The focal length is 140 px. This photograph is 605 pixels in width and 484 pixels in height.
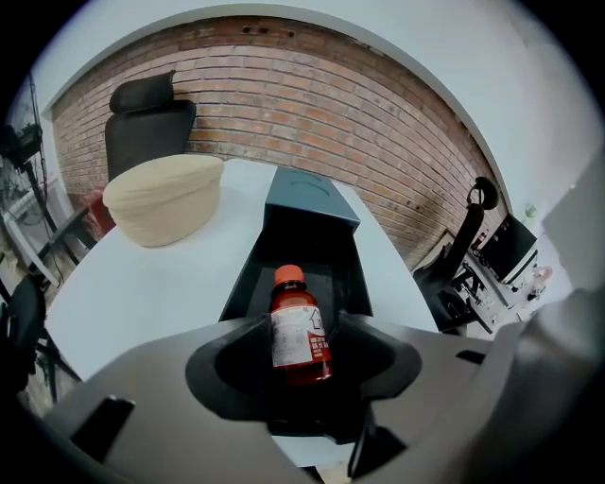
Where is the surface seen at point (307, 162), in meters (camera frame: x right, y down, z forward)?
(0.017, -0.399, 0.643)

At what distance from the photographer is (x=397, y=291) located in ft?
0.720

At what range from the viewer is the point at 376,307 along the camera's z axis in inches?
7.28

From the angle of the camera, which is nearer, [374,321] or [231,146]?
[374,321]

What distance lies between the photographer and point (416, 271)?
86.3cm

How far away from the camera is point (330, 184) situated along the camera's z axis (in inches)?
13.57

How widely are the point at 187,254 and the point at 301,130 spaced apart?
66.6cm

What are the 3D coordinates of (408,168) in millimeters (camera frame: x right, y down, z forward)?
(608, -436, 664)

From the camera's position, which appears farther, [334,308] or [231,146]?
[231,146]

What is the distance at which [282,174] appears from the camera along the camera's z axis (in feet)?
0.990

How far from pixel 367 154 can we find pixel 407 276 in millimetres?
647

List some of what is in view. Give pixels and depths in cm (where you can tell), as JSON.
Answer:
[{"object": "dark open box tray", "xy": [248, 285], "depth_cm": 14.0}, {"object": "small red bottle", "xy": [291, 334]}]

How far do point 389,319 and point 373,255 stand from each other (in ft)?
0.457

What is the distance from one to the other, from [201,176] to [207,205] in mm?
58

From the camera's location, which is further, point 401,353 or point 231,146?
point 231,146

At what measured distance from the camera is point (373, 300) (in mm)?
194

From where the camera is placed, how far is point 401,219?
0.893m

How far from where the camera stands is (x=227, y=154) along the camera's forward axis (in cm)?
58.1
